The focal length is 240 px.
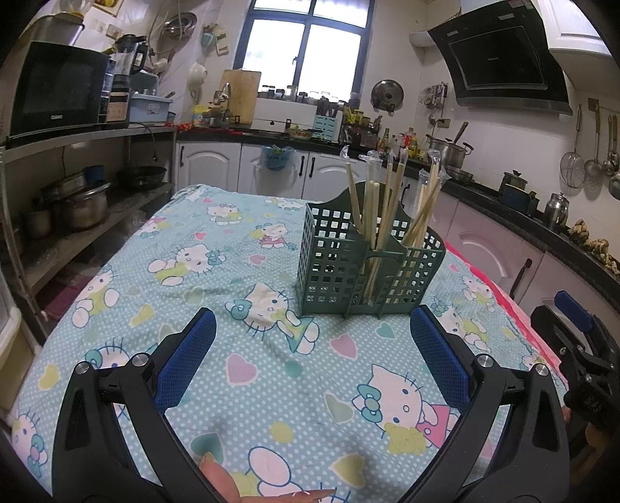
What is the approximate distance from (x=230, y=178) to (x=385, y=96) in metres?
1.477

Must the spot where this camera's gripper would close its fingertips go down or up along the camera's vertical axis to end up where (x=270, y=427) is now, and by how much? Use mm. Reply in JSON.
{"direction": "down", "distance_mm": 111}

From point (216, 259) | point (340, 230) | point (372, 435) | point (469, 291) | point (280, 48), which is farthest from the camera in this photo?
point (280, 48)

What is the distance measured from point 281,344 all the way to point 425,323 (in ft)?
0.584

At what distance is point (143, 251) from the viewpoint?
13.27 inches

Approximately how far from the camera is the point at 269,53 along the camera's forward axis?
1576 millimetres

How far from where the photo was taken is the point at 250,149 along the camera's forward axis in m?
1.319

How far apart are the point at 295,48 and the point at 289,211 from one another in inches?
75.35

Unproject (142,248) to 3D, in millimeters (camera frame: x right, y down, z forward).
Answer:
(-291, 3, 343)

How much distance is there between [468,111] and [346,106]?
100.8cm

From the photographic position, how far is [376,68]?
1.619 meters

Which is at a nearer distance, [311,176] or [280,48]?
[311,176]

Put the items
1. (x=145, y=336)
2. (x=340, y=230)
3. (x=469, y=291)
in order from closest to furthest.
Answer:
(x=145, y=336) < (x=340, y=230) < (x=469, y=291)

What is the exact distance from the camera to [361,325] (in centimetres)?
28.5

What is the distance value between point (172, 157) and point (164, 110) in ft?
1.030

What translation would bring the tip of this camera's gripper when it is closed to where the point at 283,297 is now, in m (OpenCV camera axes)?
(-0.034, 0.033, 0.180)

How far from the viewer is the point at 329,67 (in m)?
1.681

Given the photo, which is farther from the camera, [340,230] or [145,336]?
[340,230]

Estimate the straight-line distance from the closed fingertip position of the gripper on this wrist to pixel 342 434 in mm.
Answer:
127

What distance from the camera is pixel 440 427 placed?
0.154 metres

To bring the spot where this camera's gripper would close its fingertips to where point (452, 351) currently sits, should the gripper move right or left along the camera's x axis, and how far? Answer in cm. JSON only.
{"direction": "right", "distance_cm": 5.5}

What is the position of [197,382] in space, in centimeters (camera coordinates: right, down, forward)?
(-10.1, 12.2, 17.2)

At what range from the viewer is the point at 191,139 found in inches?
48.35

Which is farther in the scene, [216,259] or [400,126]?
[400,126]

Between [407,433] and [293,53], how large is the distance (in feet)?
7.799

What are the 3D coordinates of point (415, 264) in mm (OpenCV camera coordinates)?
(133, 22, 278)

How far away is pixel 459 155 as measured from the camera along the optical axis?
1.046m
